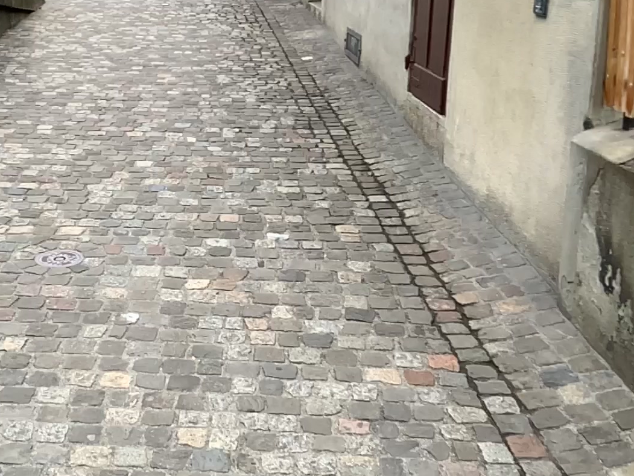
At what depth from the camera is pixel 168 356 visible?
9.80ft

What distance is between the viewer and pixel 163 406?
2.70 metres

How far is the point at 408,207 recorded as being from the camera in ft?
14.6

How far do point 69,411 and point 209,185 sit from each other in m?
2.20

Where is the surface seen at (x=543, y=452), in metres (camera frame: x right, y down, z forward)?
(0.60, 0.57, 2.60)

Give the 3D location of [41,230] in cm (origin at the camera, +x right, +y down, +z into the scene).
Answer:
(-116, -3, 397)

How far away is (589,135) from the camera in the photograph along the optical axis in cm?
306

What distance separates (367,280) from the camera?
3680 mm

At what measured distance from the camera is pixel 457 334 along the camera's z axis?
3265 millimetres

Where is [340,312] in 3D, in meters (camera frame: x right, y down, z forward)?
(0.08, 0.26, 3.40)

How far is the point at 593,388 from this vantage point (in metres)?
2.88

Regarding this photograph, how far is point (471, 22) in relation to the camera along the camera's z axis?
176 inches

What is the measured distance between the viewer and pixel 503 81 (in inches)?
157

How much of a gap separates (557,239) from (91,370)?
5.40 feet
